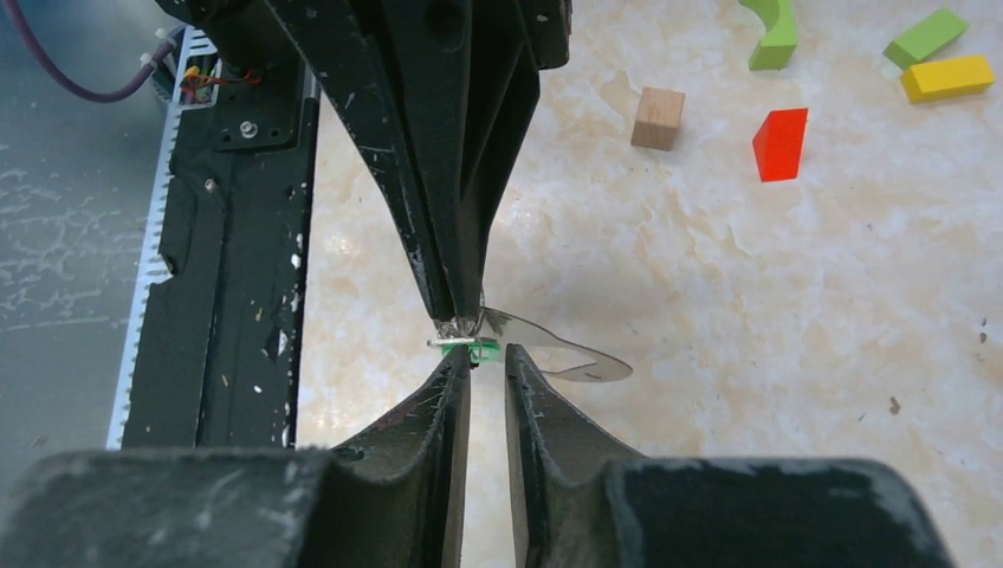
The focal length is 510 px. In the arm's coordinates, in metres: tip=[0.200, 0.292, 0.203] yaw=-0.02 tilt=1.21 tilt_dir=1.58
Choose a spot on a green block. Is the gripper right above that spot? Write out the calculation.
Green block: pixel (926, 36)
Going straight down, the gripper lands at: (515, 419)
Offset right in the image ≈ 0.306 m
Offset up in the image ≈ 0.269 m
Image right, in the arm's axes = (cos(yaw), sin(yaw)) = (cos(-0.02), sin(-0.02)) = (1.000, -0.020)
Image up, in the arm's axes = (-sin(yaw), cos(yaw)) = (0.020, 1.000)
Move = offset right × image right + offset up × image up = 0.306 × (1.000, -0.020) + 0.269 × (0.020, 1.000) = (0.311, 0.263) m
New position = tip + move = (0.200, 0.292) + (0.311, 0.263) = (0.511, 0.555) m
Distance to move = √(0.311² + 0.263²) = 0.407 m
Lined up (within 0.02 m)? 0.407 ≥ 0.02, so no
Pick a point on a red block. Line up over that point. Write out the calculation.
Red block: pixel (781, 142)
Going straight down, the gripper lands at: (515, 419)
Offset right in the image ≈ 0.185 m
Offset up in the image ≈ 0.181 m
Image right, in the arm's axes = (cos(yaw), sin(yaw)) = (cos(-0.02), sin(-0.02)) = (1.000, -0.020)
Image up, in the arm's axes = (-sin(yaw), cos(yaw)) = (0.020, 1.000)
Move = offset right × image right + offset up × image up = 0.185 × (1.000, -0.020) + 0.181 × (0.020, 1.000) = (0.189, 0.177) m
New position = tip + move = (0.200, 0.292) + (0.189, 0.177) = (0.389, 0.469) m
Distance to move = √(0.189² + 0.177²) = 0.259 m
Lined up before the move (within 0.02 m)? 0.259 ≥ 0.02, so no
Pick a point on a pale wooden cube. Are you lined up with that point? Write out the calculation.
Pale wooden cube: pixel (658, 117)
Going straight down, the gripper lands at: (515, 419)
Offset right in the image ≈ 0.102 m
Offset up in the image ≈ 0.199 m
Image right, in the arm's axes = (cos(yaw), sin(yaw)) = (cos(-0.02), sin(-0.02)) = (1.000, -0.020)
Image up, in the arm's axes = (-sin(yaw), cos(yaw)) = (0.020, 1.000)
Move = offset right × image right + offset up × image up = 0.102 × (1.000, -0.020) + 0.199 × (0.020, 1.000) = (0.106, 0.197) m
New position = tip + move = (0.200, 0.292) + (0.106, 0.197) = (0.306, 0.489) m
Distance to move = √(0.106² + 0.197²) = 0.224 m
Lined up (within 0.02 m)? 0.224 ≥ 0.02, so no
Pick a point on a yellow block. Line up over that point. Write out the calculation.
Yellow block: pixel (946, 77)
Going straight down, the gripper lands at: (515, 419)
Offset right in the image ≈ 0.310 m
Offset up in the image ≈ 0.232 m
Image right, in the arm's axes = (cos(yaw), sin(yaw)) = (cos(-0.02), sin(-0.02)) = (1.000, -0.020)
Image up, in the arm's axes = (-sin(yaw), cos(yaw)) = (0.020, 1.000)
Move = offset right × image right + offset up × image up = 0.310 × (1.000, -0.020) + 0.232 × (0.020, 1.000) = (0.315, 0.226) m
New position = tip + move = (0.200, 0.292) + (0.315, 0.226) = (0.515, 0.518) m
Distance to move = √(0.315² + 0.226²) = 0.388 m
Lined up before the move (within 0.02 m)? 0.388 ≥ 0.02, so no
